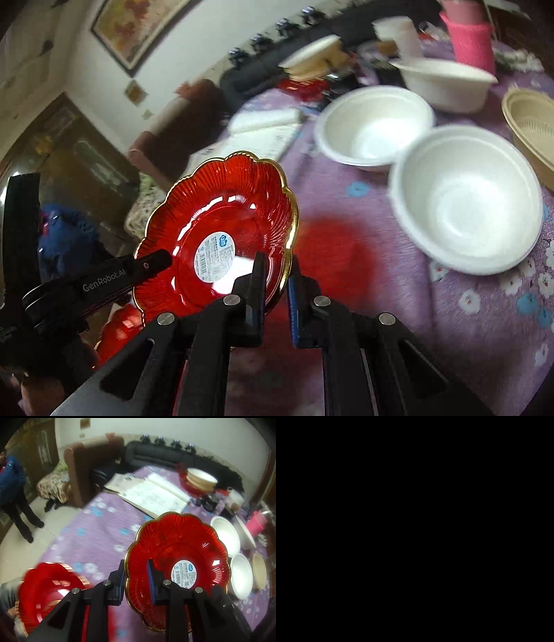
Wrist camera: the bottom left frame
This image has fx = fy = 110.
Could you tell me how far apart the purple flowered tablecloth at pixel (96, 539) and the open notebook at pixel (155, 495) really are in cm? 23.9 centimeters
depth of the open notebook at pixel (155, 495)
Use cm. 34.4 centimeters
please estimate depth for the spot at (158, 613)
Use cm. 9.5 centimeters
